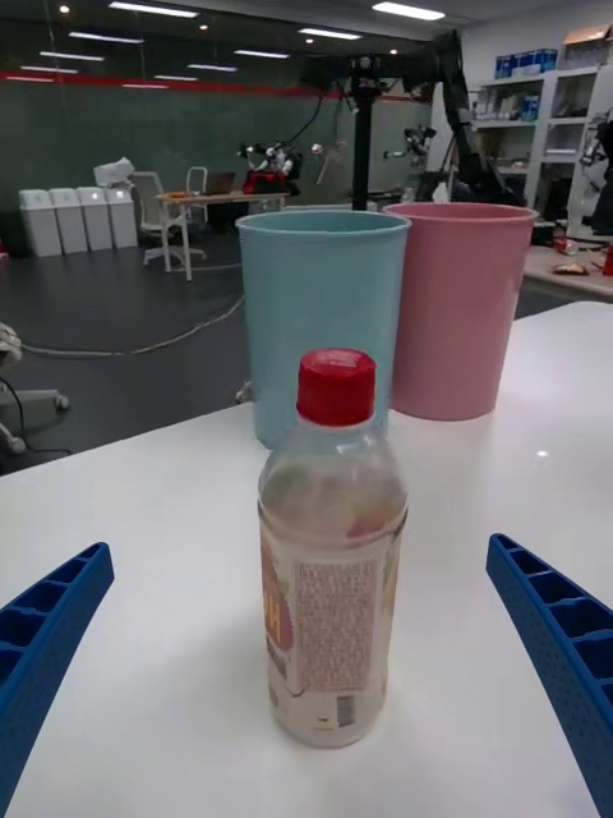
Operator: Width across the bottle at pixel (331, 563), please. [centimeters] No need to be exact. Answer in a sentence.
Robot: I'd put it at 6 cm.
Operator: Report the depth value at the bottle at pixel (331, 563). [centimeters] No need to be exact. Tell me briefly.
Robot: 20 cm or so.
